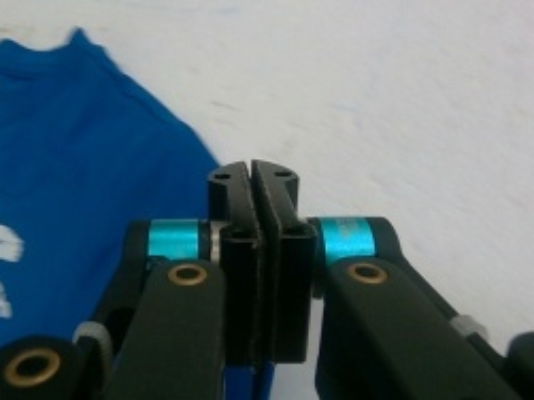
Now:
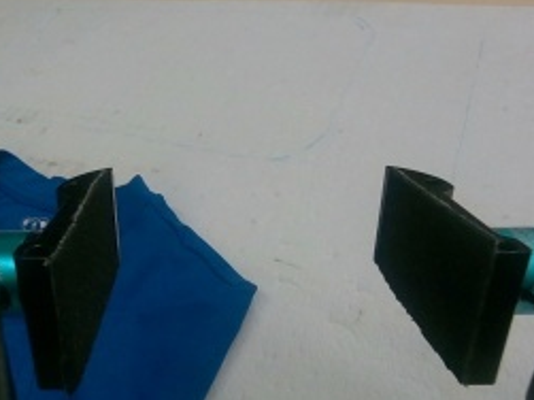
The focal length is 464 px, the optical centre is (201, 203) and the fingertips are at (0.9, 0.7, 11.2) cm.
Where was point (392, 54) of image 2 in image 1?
out of view
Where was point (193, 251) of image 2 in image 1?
[134, 99]
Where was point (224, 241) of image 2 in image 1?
[166, 89]
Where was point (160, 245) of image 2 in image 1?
[103, 97]
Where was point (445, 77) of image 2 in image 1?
out of view
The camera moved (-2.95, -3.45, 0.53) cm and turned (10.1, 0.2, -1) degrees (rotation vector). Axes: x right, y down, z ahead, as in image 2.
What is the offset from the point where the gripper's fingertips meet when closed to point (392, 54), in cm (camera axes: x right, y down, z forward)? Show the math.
Same point in image 1: out of view, so can't triangulate
Estimated depth ≈ 31.6 cm
Right of the camera = (x - centre x) * depth / focal length = (392 - 201) * 31.6 / 464 = 13.0 cm
Down from the camera = (y - centre y) * depth / focal length = (54 - 203) * 31.6 / 464 = -10.1 cm
Offset = (right, down, depth) - fingertips = (13.0, -10.1, 31.6) - (0.9, 0.7, 11.2) = (12.1, -10.8, 20.4) cm
Between the fingers? no
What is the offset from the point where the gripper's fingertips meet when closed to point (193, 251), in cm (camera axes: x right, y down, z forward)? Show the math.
Same point in image 1: (134, 99)
Lens distortion: small
With the camera's turn undone = (134, 99) rotated by (-10.1, -0.2, 1) degrees = (135, 181)
Parallax in y = 181 - 251 = -70 px
Pixels from centre = 181 - 203 = -22 px
Depth = (focal length * move down - pixels from centre * move ahead) / parallax = (464 * (-3.45) - (-22) * 0.53) / (-70) = (-1600.8 - (-11.66)) / (-70) = -1589.14 / (-70) = 22.7 cm
Right of the camera = (x - centre x) * depth / focal length = (193 - 201) * 22.7 / 464 = -0.4 cm
Down from the camera = (y - centre y) * depth / focal length = (251 - 203) * 22.7 / 464 = 2.3 cm
Offset = (right, down, depth) - fingertips = (-0.4, 2.3, 22.7) - (0.9, 0.7, 11.2) = (-1.3, 1.6, 11.5) cm
Between the fingers? no
